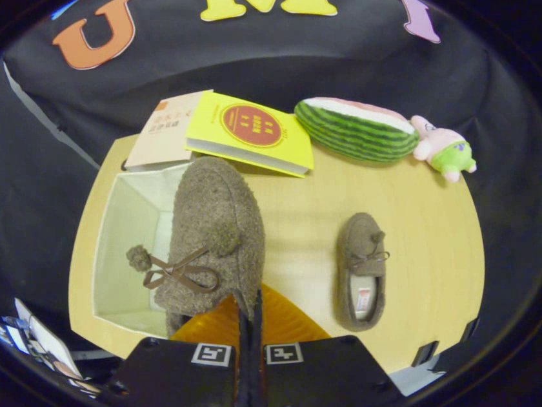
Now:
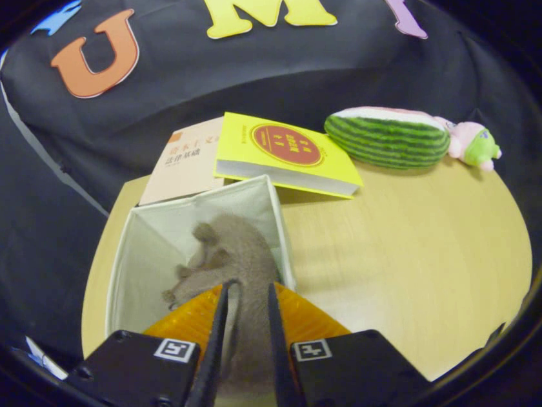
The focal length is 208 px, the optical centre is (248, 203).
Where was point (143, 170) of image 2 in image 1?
[133, 129]
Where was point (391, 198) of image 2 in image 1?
[338, 183]
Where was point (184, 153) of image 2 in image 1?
[165, 123]
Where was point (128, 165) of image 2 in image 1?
[120, 124]
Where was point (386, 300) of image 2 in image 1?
[307, 269]
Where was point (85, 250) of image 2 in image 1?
[75, 203]
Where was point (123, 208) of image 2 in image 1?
[113, 163]
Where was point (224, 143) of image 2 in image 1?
[194, 122]
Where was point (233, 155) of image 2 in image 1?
[200, 134]
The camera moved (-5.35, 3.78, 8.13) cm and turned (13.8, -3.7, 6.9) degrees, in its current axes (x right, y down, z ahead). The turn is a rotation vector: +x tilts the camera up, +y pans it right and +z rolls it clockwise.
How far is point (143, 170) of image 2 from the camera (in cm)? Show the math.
Same point in image 1: (133, 129)
Lens distortion: too large to triangulate
Depth by eye ≈ 68.2 cm
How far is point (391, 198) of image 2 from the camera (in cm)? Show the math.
Same point in image 1: (338, 183)
Lens distortion: too large to triangulate
Depth by eye ≈ 33.4 cm
